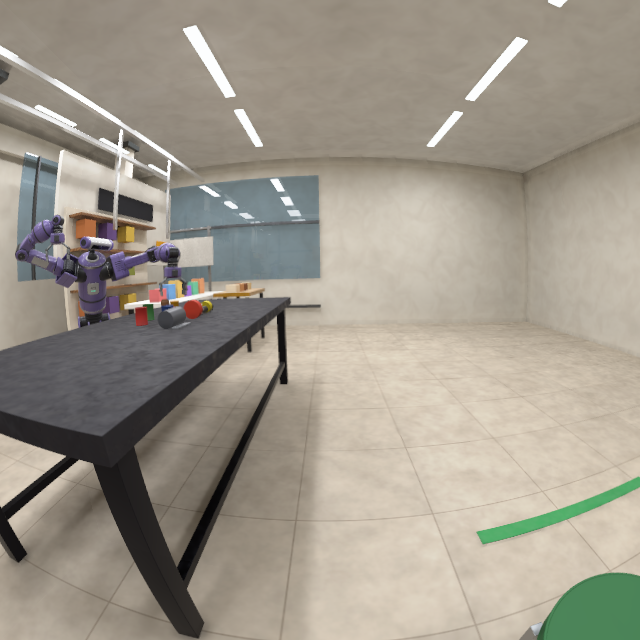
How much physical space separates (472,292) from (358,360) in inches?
145.33

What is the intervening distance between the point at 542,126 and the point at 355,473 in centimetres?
515.1

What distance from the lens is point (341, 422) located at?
2.164 meters

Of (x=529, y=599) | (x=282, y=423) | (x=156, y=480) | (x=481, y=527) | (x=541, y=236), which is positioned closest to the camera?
(x=529, y=599)

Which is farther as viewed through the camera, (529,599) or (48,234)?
(48,234)

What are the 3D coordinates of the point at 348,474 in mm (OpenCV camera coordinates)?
(148, 805, 1548)

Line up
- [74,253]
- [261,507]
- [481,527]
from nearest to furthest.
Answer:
[481,527]
[261,507]
[74,253]

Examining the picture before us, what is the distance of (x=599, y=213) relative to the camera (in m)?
3.567

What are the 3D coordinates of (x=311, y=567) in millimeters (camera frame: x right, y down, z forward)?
(-31, 901, 936)

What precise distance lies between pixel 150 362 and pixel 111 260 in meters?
1.525

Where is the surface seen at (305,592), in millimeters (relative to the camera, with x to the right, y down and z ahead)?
(-49, 919, 817)

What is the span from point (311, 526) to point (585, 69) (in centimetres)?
452.6

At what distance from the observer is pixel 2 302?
8.912 ft

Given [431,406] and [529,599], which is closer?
[529,599]

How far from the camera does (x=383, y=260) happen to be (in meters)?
6.025

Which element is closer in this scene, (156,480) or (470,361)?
(156,480)

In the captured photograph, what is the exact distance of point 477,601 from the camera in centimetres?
68.6

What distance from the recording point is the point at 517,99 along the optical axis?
2861mm

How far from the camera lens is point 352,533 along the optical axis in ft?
3.659

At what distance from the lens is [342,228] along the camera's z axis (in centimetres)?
595.4

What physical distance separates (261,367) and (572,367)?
3.606m

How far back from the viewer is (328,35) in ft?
7.115

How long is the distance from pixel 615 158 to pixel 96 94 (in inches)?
276.25
